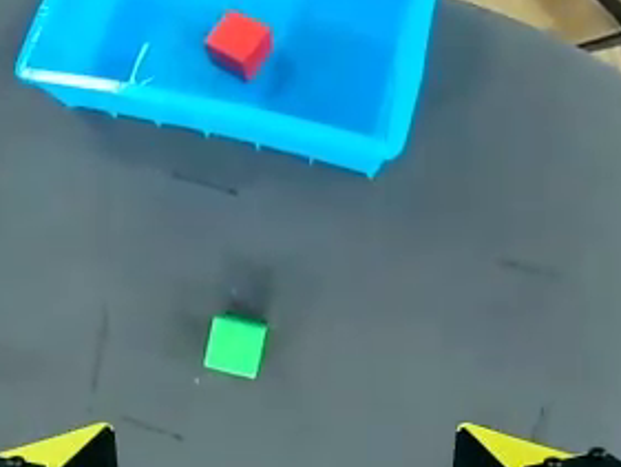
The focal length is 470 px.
Prompt: With the gripper opened to 2 inches, will the green cube at pixel 235,337 fit between the fingers?
Response: yes

